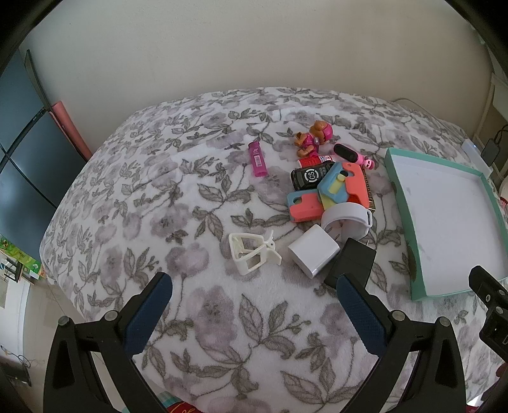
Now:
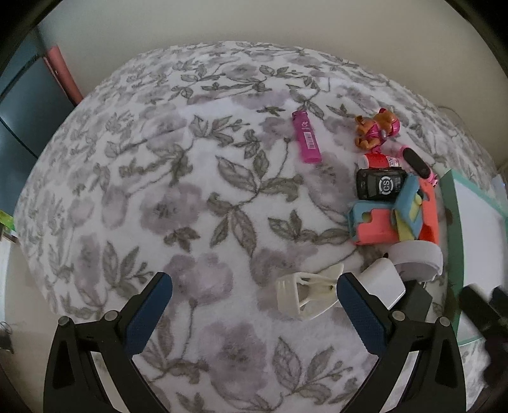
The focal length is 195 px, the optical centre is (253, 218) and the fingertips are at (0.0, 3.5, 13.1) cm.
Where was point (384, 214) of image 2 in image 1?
[313, 195]
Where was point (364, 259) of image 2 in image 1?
[303, 231]
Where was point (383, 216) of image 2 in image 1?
[312, 197]
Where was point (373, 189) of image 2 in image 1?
[301, 181]
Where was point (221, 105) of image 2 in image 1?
[200, 149]
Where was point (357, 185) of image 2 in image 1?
[292, 182]
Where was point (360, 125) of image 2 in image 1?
[297, 140]
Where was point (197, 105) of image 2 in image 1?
[184, 152]
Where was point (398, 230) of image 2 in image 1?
[322, 202]
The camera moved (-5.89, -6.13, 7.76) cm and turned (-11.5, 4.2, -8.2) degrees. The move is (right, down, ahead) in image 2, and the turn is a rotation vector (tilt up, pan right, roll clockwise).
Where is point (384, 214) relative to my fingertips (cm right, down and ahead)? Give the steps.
Same point in image 1: (313, 195)
Lens distortion: too large to triangulate
Depth ≈ 15.3 cm
Right of the camera ≈ 12.4 cm
Down from the camera ≈ -0.4 cm
From the fingertips = (right, down, depth) − fingertips = (12.4, -0.4, 15.3) − (0.0, 3.5, 13.1) = (12.4, -3.9, 2.2) cm
Between the fingers? no
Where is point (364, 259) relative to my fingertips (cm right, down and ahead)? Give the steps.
Same point in image 1: (303, 231)
Lens distortion: too large to triangulate
Depth ≈ 16.1 cm
Right of the camera ≈ 10.6 cm
Down from the camera ≈ 3.9 cm
From the fingertips = (right, down, depth) − fingertips = (10.6, 3.9, 16.1) − (0.0, 3.5, 13.1) = (10.6, 0.4, 3.0) cm
Between the fingers? no
